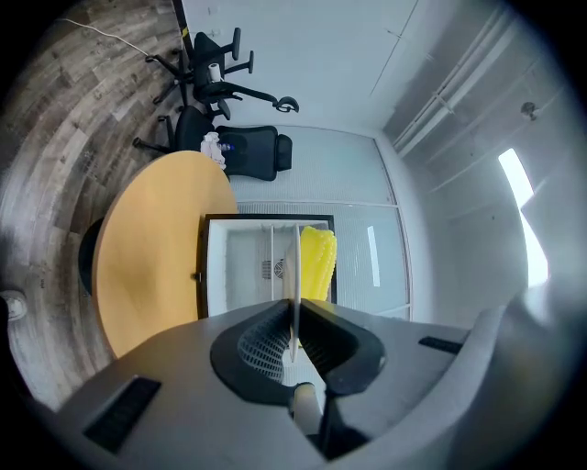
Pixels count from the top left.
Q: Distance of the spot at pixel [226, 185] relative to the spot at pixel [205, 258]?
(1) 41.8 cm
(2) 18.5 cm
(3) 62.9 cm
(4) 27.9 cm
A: (1) 41.8 cm
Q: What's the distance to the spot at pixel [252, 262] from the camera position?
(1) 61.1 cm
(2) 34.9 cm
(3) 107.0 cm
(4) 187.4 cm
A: (1) 61.1 cm
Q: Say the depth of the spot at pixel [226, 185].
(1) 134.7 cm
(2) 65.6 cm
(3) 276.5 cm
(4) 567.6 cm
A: (2) 65.6 cm
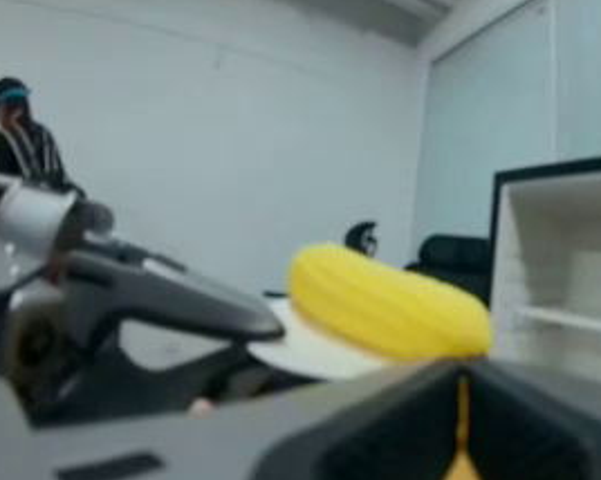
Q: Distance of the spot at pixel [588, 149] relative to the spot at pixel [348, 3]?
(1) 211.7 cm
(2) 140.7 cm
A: (1) 211.7 cm
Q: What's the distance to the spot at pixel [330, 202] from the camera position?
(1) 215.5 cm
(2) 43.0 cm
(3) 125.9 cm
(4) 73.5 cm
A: (1) 215.5 cm
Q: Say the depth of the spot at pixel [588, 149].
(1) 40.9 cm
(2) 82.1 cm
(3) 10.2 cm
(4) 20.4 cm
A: (2) 82.1 cm
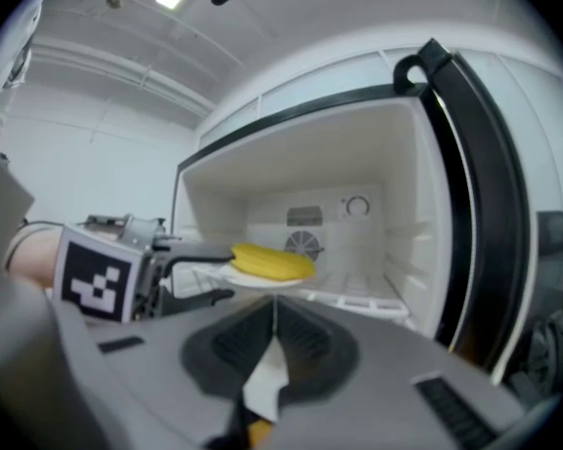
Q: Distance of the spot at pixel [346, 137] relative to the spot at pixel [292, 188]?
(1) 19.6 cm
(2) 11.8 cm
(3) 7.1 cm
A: (1) 19.6 cm
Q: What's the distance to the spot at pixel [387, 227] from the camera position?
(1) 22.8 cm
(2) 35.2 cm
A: (1) 22.8 cm
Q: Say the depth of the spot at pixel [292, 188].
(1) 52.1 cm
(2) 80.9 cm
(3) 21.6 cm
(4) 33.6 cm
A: (4) 33.6 cm
